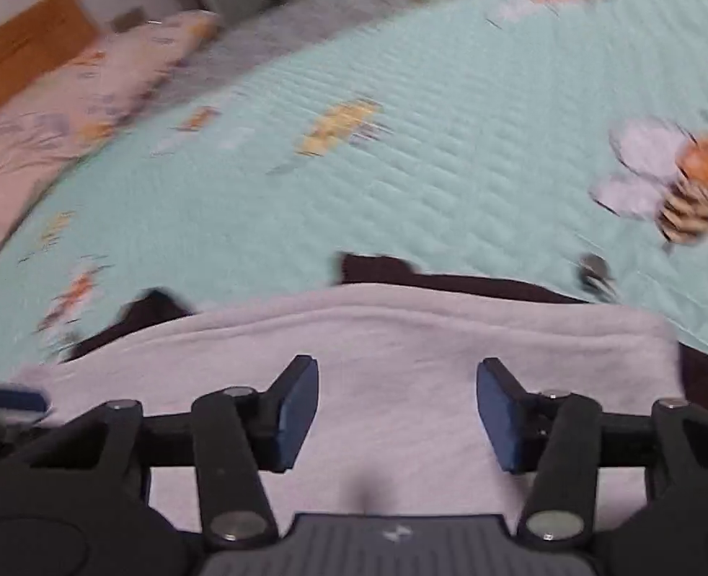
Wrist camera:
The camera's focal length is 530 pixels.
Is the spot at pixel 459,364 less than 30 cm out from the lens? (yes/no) yes
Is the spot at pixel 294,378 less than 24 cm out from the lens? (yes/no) yes
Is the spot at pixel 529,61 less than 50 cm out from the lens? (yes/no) yes
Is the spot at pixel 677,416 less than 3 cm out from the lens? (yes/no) no
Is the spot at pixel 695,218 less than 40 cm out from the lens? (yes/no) yes
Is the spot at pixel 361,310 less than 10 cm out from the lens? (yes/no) no
